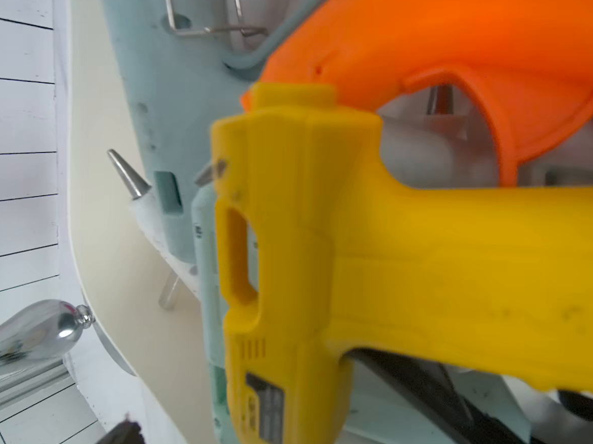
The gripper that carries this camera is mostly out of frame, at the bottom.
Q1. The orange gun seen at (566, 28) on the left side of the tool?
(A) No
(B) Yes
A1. (A) No

